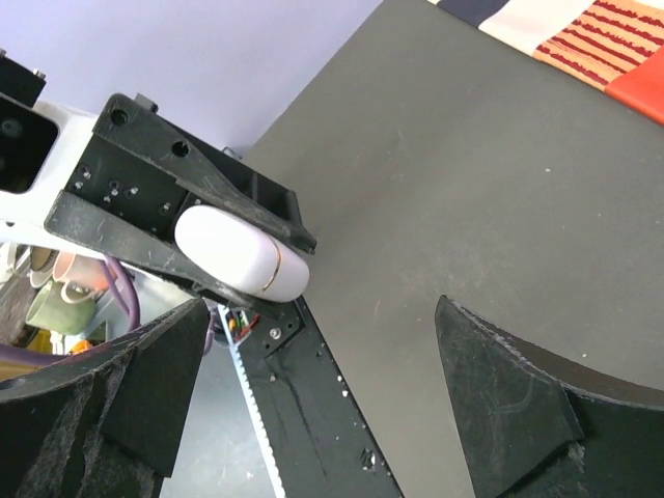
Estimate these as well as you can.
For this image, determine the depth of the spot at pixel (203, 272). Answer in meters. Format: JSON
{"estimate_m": 0.170}

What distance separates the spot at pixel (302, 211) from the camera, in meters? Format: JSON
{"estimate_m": 0.559}

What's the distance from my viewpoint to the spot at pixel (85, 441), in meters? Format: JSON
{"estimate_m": 0.073}

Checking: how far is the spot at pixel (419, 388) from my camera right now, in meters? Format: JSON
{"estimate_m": 0.378}

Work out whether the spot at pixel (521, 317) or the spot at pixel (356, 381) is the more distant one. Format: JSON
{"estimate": "spot at pixel (356, 381)"}

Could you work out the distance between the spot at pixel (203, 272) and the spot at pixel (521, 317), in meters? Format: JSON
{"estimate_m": 0.282}

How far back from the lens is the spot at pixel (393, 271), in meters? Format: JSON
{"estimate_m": 0.439}

